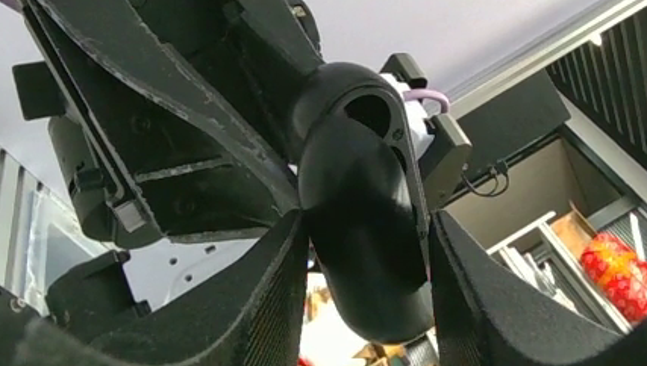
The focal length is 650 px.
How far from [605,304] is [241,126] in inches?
164.79

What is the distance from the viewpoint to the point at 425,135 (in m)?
0.463

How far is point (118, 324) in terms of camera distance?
0.506 metres

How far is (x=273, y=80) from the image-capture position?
0.203m

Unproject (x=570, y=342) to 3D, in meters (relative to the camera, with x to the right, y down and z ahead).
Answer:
(0.027, 0.018, 0.071)

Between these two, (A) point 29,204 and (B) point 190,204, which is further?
(A) point 29,204

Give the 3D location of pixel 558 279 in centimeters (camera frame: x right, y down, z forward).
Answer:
(154.0, 62.8, 419.4)

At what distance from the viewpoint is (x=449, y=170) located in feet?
1.602

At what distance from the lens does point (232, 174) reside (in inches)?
7.74

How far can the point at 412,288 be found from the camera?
144mm

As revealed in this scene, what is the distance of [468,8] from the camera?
0.848 meters

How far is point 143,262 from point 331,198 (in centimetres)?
41.2

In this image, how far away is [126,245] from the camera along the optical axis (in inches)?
13.99

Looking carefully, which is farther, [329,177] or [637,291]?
[637,291]

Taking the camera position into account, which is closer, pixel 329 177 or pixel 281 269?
pixel 281 269

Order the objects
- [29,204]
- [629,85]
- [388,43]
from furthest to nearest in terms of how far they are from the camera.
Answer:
[629,85] → [388,43] → [29,204]

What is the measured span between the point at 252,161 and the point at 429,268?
59 mm

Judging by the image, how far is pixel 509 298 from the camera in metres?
0.090

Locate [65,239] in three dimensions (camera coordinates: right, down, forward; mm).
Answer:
(-299, 65, 796)

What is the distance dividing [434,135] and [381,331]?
331 mm

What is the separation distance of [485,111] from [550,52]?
14.4cm

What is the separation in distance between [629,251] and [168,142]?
4279 millimetres

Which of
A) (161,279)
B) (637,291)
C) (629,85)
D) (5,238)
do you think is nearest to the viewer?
(161,279)
